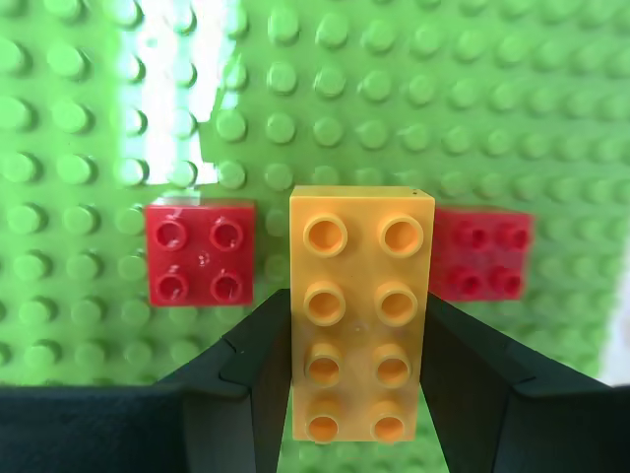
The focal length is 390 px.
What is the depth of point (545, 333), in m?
0.176
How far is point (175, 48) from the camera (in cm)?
12.3
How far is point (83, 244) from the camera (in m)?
0.133
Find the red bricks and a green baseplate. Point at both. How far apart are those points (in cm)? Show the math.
Red bricks: pixel (200, 254), depth ≈ 12.1 cm
Green baseplate: pixel (394, 99), depth ≈ 13.8 cm
Difference in the image plane ≈ 8.4 cm
Depth difference = 13.8 − 12.1 = 1.7 cm
Total distance = √(difference in the image plane² + depth difference²) = √(8.4² + 1.7²) = 8.6 cm
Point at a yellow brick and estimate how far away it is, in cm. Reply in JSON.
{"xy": [360, 305], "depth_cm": 9.4}
